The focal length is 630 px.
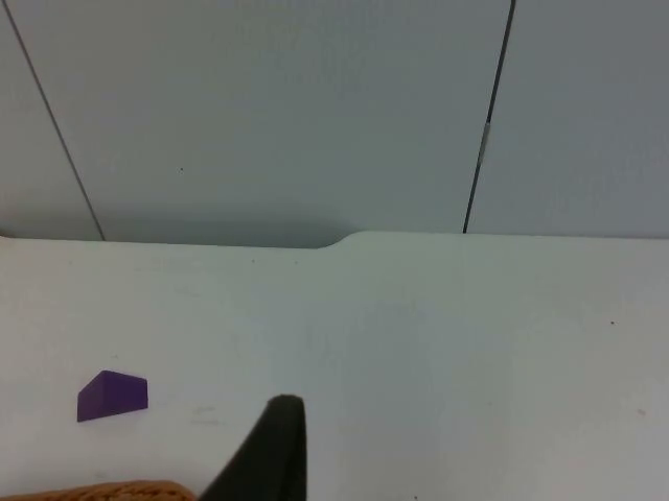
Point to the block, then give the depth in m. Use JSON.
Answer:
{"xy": [114, 396], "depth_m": 0.547}

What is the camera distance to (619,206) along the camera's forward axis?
2.103 feet

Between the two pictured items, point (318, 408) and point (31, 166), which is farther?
point (31, 166)

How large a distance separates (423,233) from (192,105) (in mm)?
275

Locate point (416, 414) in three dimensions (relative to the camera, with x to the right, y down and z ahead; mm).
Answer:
(72, 126, 548)

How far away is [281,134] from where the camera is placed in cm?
60.1

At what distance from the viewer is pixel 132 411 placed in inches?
21.90

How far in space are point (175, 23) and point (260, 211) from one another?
0.722ft

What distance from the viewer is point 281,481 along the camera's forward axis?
0.084m

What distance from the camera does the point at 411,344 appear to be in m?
0.597

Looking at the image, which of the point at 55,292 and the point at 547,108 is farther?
the point at 55,292

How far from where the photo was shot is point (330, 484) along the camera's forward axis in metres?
0.509

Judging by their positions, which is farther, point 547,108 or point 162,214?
point 162,214

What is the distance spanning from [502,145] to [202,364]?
1.124ft

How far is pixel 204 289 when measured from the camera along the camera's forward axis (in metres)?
0.647

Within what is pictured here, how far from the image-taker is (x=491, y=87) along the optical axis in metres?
0.543

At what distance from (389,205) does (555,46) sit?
22.3 centimetres

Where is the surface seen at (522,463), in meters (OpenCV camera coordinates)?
(0.152, 0.158, 0.517)
